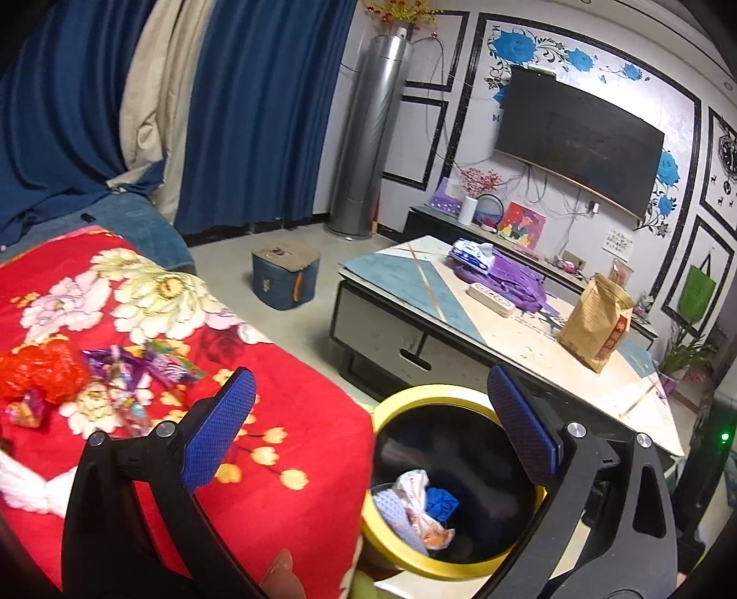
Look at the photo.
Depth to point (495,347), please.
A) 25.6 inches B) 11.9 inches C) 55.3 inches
A) 25.6 inches

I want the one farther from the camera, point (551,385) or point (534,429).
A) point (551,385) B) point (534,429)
A) point (551,385)

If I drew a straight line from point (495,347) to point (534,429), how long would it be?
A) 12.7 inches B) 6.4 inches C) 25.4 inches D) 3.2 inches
C) 25.4 inches

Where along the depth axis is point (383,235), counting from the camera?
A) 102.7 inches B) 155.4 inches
A) 102.7 inches

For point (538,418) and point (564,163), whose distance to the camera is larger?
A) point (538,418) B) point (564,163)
B) point (564,163)

